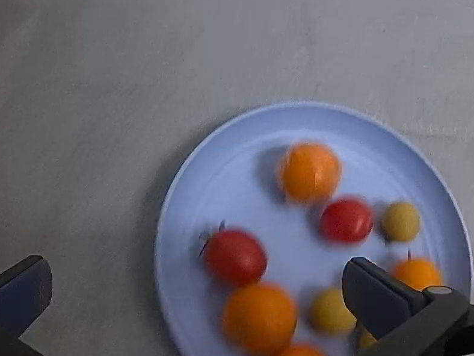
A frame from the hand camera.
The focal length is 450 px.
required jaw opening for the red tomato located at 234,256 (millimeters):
34
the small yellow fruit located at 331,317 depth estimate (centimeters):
22
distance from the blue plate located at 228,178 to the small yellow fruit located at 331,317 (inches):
4
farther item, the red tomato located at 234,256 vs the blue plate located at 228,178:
blue plate
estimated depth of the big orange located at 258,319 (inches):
8
